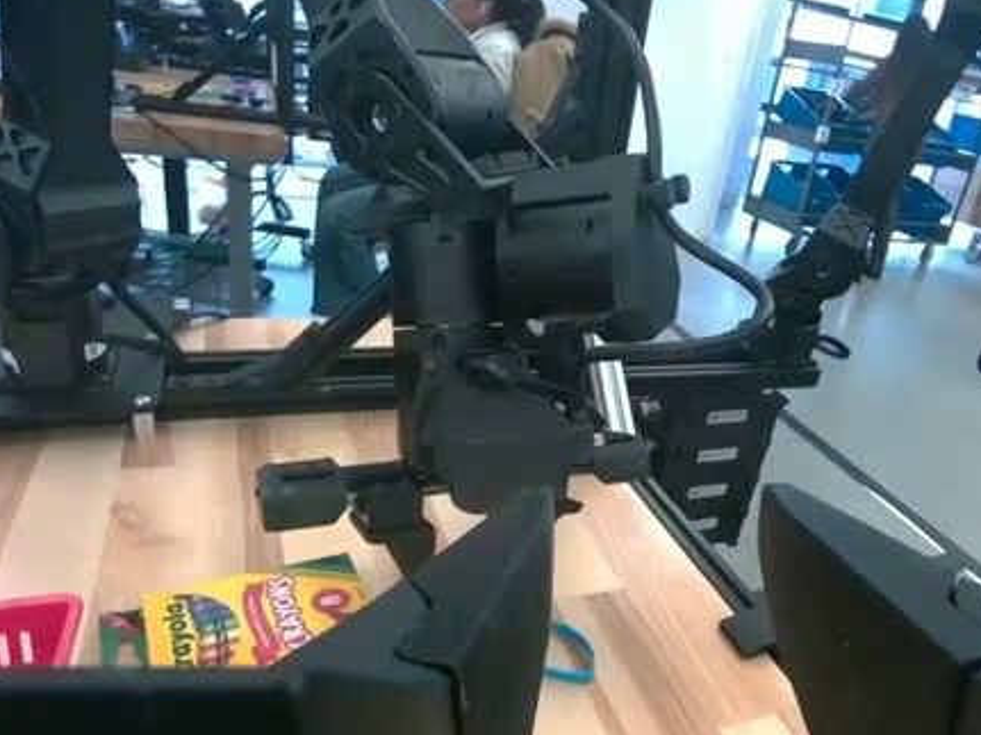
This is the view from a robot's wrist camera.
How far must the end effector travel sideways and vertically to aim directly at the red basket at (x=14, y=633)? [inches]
9.1 inches to the left, then 4.9 inches down
